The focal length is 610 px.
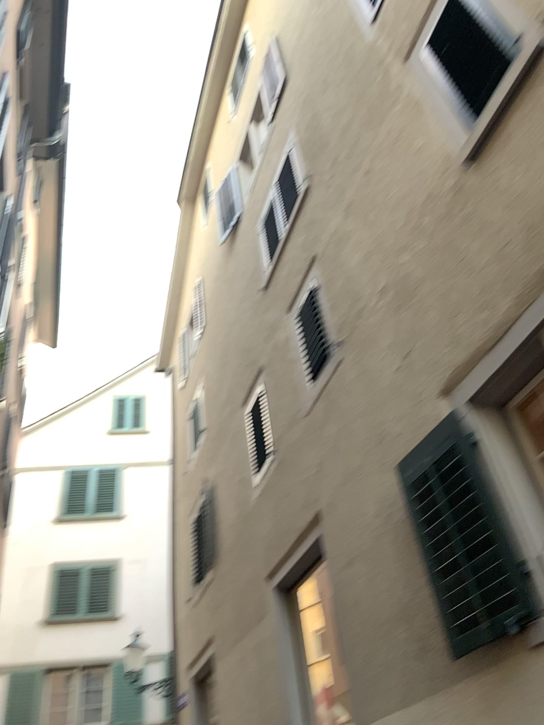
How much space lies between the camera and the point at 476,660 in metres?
3.74

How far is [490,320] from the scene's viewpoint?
3.99 meters

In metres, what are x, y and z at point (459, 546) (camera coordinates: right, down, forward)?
(1.18, 1.18, 3.87)

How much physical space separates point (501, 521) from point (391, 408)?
4.87 feet

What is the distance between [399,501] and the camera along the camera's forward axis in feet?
15.5

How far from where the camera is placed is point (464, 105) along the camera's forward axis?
4535 mm

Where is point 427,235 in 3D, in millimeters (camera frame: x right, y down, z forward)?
(1208, -981, 4750)

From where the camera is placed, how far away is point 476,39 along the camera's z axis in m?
4.41

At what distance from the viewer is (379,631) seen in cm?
483

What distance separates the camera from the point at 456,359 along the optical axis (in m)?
4.27

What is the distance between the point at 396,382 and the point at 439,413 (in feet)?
2.00

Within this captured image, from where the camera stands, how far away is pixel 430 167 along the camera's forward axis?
15.9ft

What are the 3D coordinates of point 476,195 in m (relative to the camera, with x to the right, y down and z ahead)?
(1.42, -1.16, 4.25)

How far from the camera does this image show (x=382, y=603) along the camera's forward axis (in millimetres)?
4809
